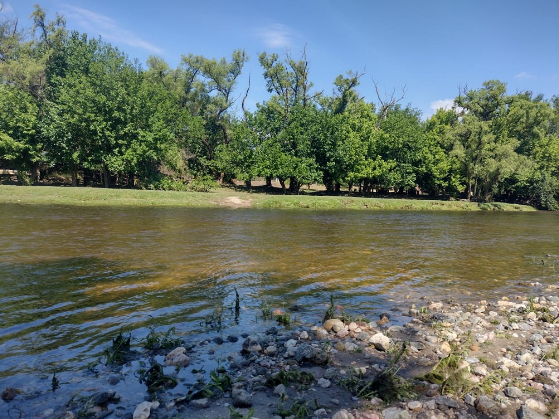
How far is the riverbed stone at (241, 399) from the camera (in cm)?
429.7
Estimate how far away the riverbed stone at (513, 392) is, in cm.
452.3
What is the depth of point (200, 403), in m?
4.312
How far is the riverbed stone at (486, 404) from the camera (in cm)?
422.3
